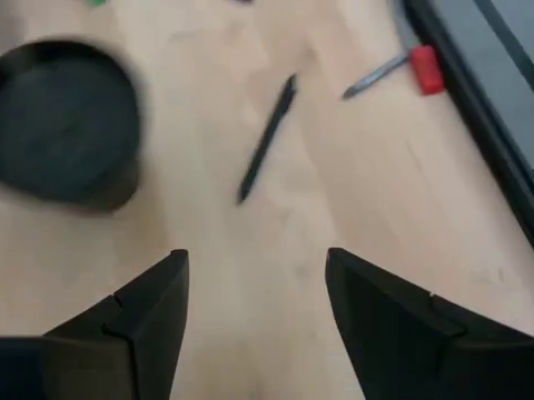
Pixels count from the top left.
To hide the red eraser, which half of the photo should you cover, the left or right? Answer: right
Hit the red eraser sideways toward the farthest side edge of the frame. Which way is that, left or right? Answer: left
